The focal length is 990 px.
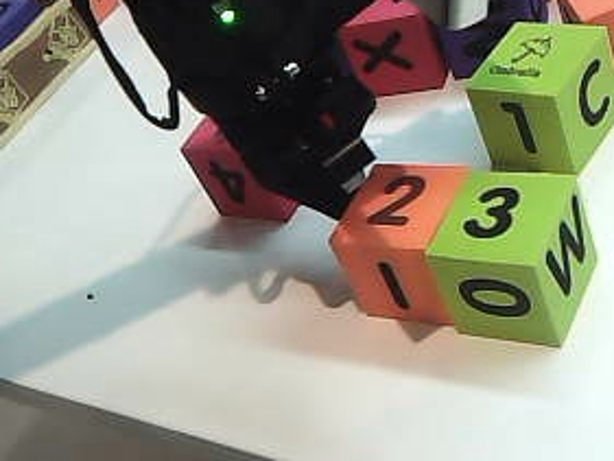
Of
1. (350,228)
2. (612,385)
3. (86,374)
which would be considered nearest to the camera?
(612,385)

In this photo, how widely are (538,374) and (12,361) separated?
0.980ft

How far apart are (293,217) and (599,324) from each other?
7.67 inches

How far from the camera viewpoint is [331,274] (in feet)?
1.633

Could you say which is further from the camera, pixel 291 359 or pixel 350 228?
pixel 291 359

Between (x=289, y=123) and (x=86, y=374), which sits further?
(x=86, y=374)

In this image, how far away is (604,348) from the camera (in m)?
0.395

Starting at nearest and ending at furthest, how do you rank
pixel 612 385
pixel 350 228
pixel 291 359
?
1. pixel 612 385
2. pixel 350 228
3. pixel 291 359

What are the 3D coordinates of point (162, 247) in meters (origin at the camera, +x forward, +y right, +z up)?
(0.573, -0.082, -0.010)

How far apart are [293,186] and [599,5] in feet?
0.591

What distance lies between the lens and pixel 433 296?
16.84 inches

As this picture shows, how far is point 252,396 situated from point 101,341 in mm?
115

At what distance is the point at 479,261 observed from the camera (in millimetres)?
389

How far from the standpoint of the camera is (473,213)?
1.344ft

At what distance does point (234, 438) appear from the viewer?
442mm

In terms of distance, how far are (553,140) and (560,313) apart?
106 millimetres

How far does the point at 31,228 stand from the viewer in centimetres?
64.8

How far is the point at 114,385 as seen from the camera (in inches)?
19.77

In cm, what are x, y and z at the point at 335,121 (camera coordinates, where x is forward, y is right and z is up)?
(40.6, 1.2, 4.4)

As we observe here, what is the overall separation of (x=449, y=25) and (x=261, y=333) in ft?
0.564

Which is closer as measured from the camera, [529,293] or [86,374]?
[529,293]

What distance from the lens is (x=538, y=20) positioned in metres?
0.553

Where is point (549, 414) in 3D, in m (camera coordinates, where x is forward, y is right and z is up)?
(0.383, 0.096, -0.072)
